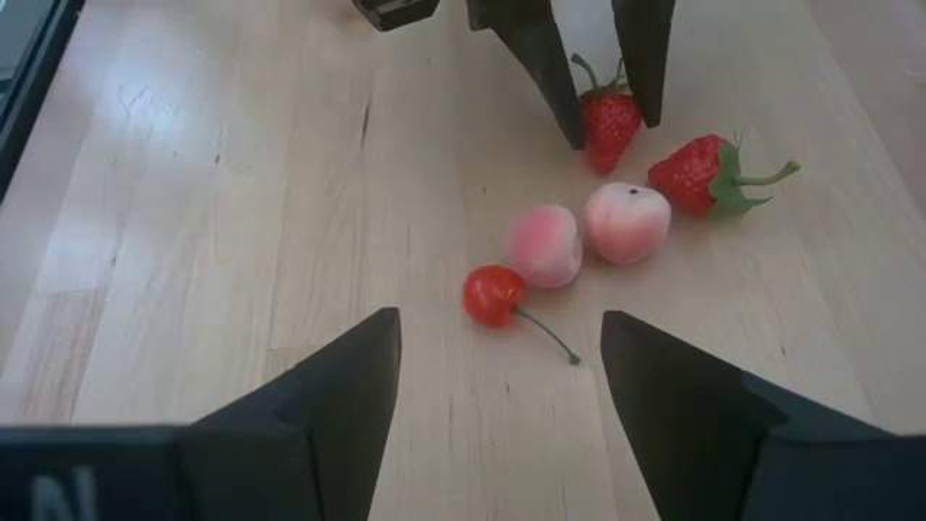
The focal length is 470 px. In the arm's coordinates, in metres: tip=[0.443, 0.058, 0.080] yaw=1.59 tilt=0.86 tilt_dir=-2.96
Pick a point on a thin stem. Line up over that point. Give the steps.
Thin stem: pixel (547, 332)
Going straight down, the gripper lands at: (529, 405)
Offset right in the picture ≈ 0.009 m
Offset up in the picture ≈ 0.027 m
Picture right, in the arm's axes = (cos(yaw), sin(yaw)) = (cos(1.59), sin(1.59)) = (-0.019, 1.000)
Picture up, in the arm's axes = (-sin(yaw), cos(yaw)) = (-1.000, -0.019)
Move = offset right × picture right + offset up × picture up = 0.009 × (-0.019, 1.000) + 0.027 × (-1.000, -0.019) = (-0.027, 0.008) m
Target = tip + move = (0.443, 0.058) + (-0.027, 0.008) = (0.416, 0.066) m
Distance to move = √((-0.027)² + 0.008²) = 0.028 m
Lined up before the move (within 0.02 m)? 0.028 ≥ 0.02, so no
